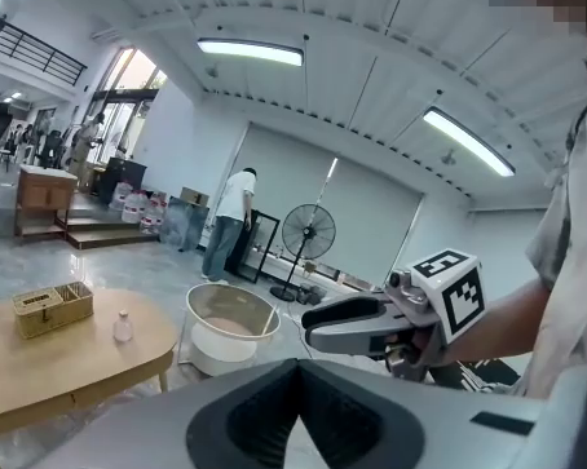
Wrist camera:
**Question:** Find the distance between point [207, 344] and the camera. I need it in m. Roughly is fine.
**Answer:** Roughly 1.0 m

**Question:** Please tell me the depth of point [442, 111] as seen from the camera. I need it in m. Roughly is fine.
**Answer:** Roughly 1.5 m

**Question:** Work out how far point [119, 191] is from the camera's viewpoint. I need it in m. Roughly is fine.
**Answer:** Roughly 2.8 m

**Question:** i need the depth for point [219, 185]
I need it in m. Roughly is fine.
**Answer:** Roughly 3.6 m

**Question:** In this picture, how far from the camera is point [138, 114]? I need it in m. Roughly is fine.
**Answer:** Roughly 4.1 m

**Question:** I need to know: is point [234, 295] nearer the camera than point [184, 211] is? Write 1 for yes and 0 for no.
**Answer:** 1

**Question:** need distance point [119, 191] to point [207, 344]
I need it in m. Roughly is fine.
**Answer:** Roughly 3.4 m

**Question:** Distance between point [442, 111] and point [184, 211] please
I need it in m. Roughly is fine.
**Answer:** Roughly 3.7 m

